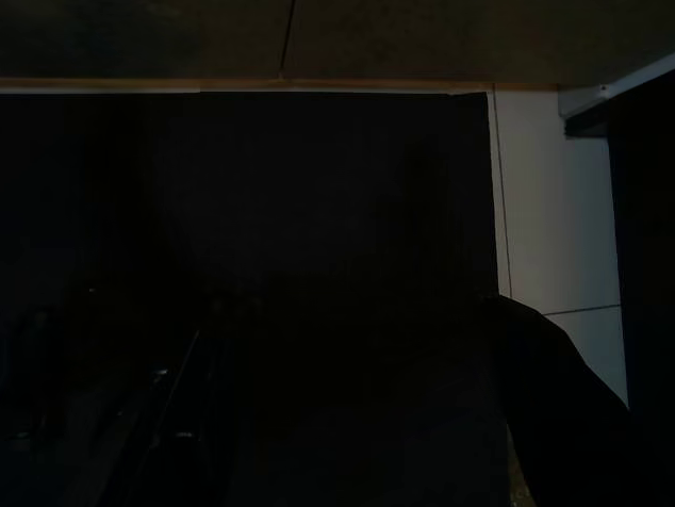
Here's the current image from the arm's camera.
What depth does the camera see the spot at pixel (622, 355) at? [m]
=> 0.890 m
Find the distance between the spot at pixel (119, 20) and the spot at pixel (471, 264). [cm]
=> 64.6 cm
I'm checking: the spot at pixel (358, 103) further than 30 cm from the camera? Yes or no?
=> yes
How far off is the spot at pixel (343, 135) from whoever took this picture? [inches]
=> 28.9 in
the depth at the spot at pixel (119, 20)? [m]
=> 0.446 m
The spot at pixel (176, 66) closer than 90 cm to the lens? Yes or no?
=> yes
